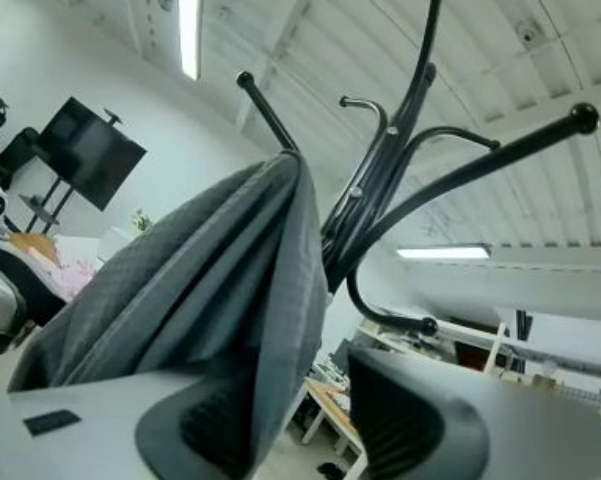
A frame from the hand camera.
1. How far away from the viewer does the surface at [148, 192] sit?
2.421 metres
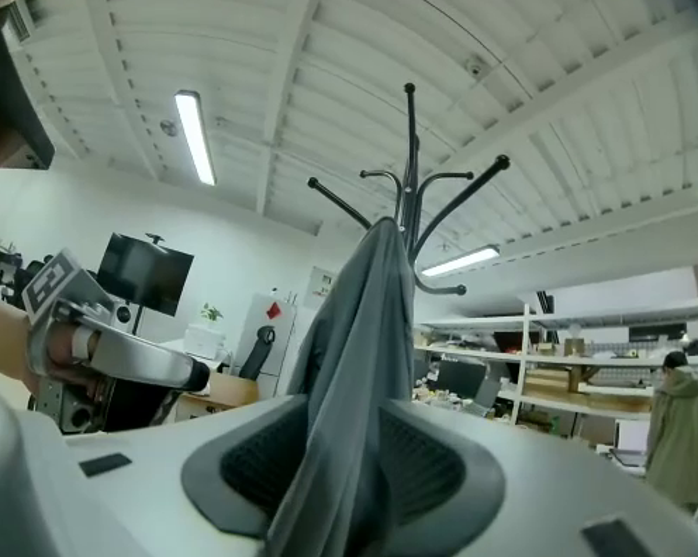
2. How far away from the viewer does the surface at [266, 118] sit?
1.423 metres
